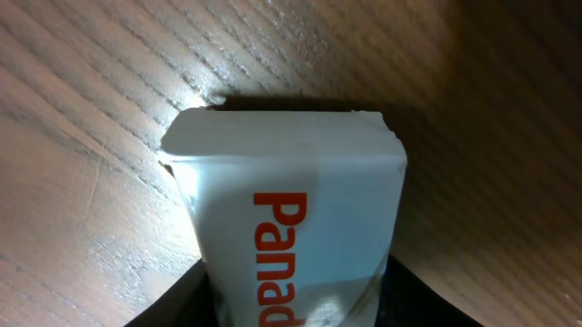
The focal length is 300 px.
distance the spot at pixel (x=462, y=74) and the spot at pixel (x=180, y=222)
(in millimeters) 94 mm
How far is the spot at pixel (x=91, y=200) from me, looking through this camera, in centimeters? 10.0 cm
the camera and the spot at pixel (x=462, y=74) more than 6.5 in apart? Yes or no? No
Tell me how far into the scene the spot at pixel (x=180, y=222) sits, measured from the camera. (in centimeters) 10.0 cm
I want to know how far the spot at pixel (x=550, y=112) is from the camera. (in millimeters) 72 mm
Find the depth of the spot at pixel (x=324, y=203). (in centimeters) 6.2 cm
